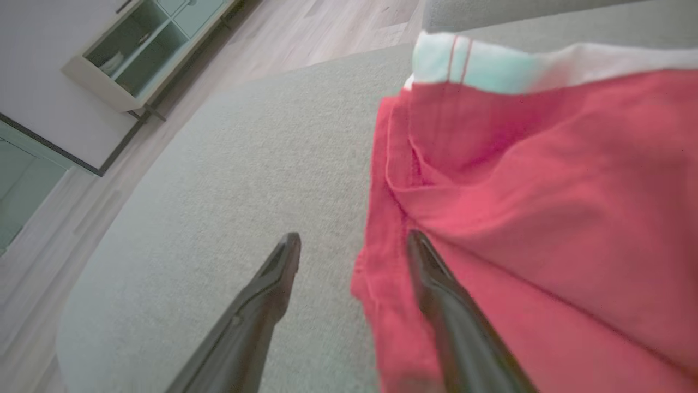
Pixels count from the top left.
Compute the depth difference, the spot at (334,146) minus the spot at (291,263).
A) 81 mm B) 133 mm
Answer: B) 133 mm
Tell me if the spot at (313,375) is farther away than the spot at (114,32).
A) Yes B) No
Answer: B) No
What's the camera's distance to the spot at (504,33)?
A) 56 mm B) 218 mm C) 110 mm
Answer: B) 218 mm
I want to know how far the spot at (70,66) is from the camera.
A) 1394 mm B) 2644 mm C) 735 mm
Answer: A) 1394 mm
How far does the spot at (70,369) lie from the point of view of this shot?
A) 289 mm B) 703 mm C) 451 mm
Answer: A) 289 mm
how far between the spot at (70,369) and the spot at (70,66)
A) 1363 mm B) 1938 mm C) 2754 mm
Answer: B) 1938 mm
